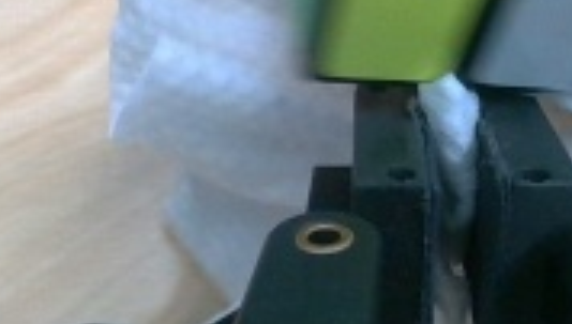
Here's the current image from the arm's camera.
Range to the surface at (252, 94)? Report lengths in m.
approx. 0.110 metres
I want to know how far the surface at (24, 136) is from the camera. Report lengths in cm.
approx. 17.2 centimetres
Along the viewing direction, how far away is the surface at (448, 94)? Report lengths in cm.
approx. 9.0 centimetres
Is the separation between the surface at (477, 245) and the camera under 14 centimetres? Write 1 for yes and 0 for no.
1
